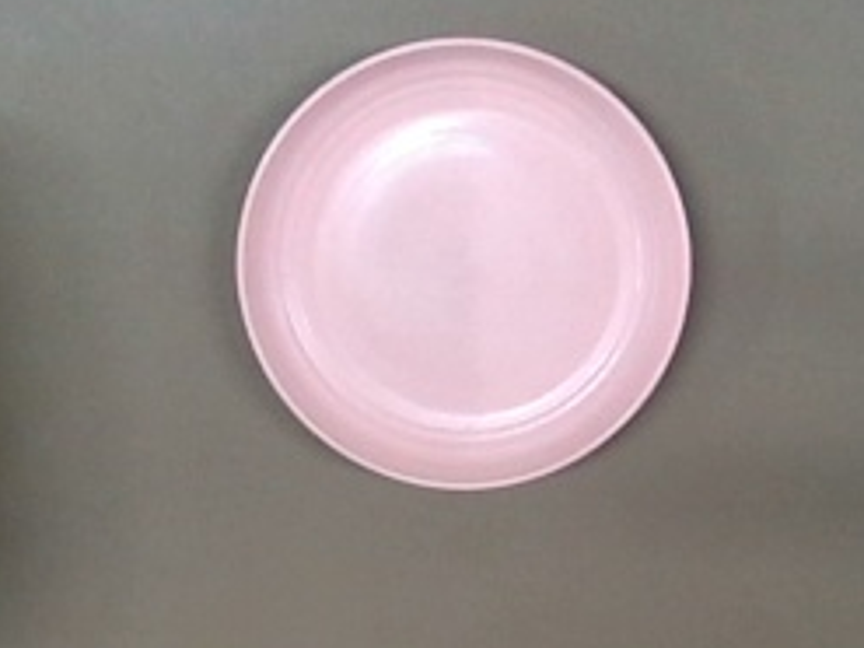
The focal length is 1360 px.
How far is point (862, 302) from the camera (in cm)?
60.7
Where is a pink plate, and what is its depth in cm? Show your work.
Pixel: (466, 260)
Opposite edges: (236, 264), (690, 264)
Size in the image = 690 − 236 = 454 px
Actual size ≈ 20.3 cm
Distance = focal length × actual size / size in the image = 1360 × 20.3 / 454 = 60.8 cm
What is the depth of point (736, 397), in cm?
62.1
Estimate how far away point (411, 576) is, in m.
0.651
